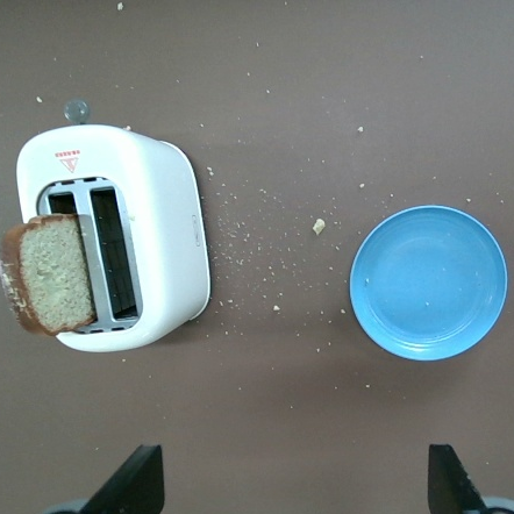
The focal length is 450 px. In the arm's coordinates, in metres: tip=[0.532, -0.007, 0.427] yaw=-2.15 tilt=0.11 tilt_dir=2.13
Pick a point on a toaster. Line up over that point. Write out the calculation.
Toaster: at (129, 185)
Going straight down, the gripper lands at: (333, 271)
Gap right in the image: about -0.184 m
Gap up in the image: about 0.108 m
Image right, in the arm's axes = (cos(yaw), sin(yaw)) = (cos(-2.15), sin(-2.15)) = (-0.547, -0.837)
Image up, in the arm's axes = (-sin(yaw), cos(yaw)) = (0.837, -0.547)
Move = gap right * image right + gap up * image up = -0.184 * (-0.547, -0.837) + 0.108 * (0.837, -0.547) = (0.191, 0.095) m
Goal = tip + move = (0.532, -0.007) + (0.191, 0.095) = (0.723, 0.088) m
Distance to move = sqrt(0.191^2 + 0.095^2) = 0.213 m
Lined up to begin with (within 0.02 m)? 0.213 >= 0.02, so no
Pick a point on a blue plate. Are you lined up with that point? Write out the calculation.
Blue plate: at (429, 276)
Going straight down, the gripper lands at: (333, 271)
Gap right in the image: about 0.125 m
Gap up in the image: about -0.007 m
Image right, in the arm's axes = (cos(yaw), sin(yaw)) = (cos(-2.15), sin(-2.15)) = (-0.547, -0.837)
Image up, in the arm's axes = (-sin(yaw), cos(yaw)) = (0.837, -0.547)
Move = gap right * image right + gap up * image up = 0.125 * (-0.547, -0.837) + (-0.007) * (0.837, -0.547) = (-0.074, -0.101) m
Goal = tip + move = (0.532, -0.007) + (-0.074, -0.101) = (0.458, -0.108) m
Distance to move = sqrt((-0.074)^2 + (-0.101)^2) = 0.125 m
Lined up (within 0.02 m)? 0.125 >= 0.02, so no
